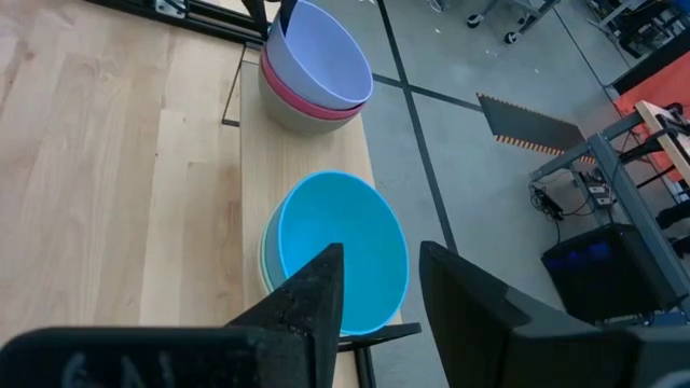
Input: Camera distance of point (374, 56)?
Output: 8ft.
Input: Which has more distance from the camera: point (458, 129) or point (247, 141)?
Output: Point (458, 129).
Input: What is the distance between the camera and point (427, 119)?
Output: 8ft.
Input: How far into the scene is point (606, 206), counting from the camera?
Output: 8ft.
